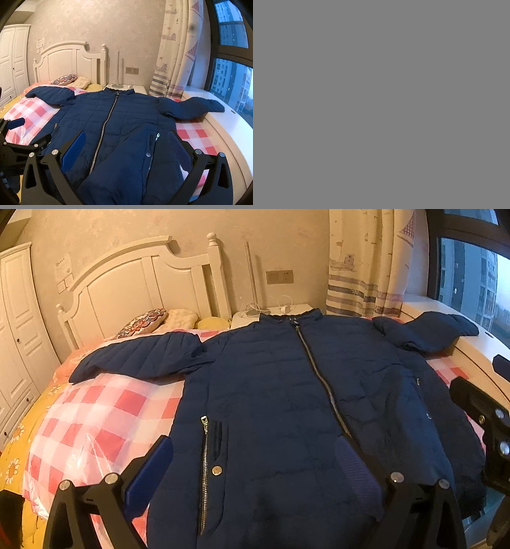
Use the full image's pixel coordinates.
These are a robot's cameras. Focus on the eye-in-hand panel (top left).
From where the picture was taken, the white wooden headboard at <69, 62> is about 46.1 in away.
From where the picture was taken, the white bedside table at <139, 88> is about 49.0 in away.
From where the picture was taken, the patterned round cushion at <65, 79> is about 38.2 in away.
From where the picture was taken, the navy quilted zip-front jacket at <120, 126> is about 13.1 in away.
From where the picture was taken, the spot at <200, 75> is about 29.5 in away.
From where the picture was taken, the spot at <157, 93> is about 40.4 in away.
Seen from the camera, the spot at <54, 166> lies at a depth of 1.7 in.
